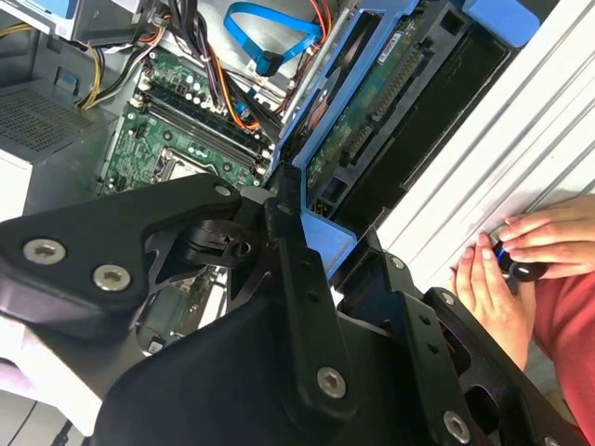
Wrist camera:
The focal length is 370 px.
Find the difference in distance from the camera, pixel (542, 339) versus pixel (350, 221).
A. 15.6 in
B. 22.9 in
B
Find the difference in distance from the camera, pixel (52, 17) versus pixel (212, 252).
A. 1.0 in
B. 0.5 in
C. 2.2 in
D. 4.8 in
D
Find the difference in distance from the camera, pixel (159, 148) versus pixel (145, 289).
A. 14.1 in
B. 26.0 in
A
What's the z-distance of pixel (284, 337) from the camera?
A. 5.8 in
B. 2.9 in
B
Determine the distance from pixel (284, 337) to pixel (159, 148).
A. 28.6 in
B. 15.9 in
B
